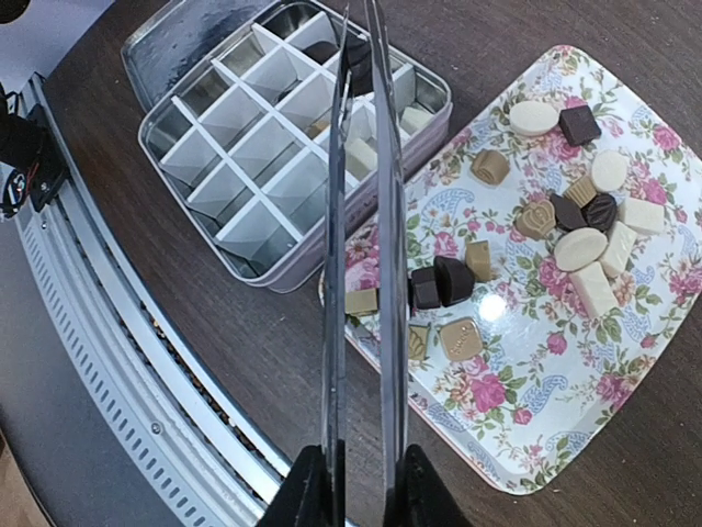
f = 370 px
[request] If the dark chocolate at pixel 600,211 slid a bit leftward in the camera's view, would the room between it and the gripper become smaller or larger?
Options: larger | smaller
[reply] smaller
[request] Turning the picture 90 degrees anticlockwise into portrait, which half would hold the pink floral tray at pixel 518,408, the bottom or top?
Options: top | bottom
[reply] top
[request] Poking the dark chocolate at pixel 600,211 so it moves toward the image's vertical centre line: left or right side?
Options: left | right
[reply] right
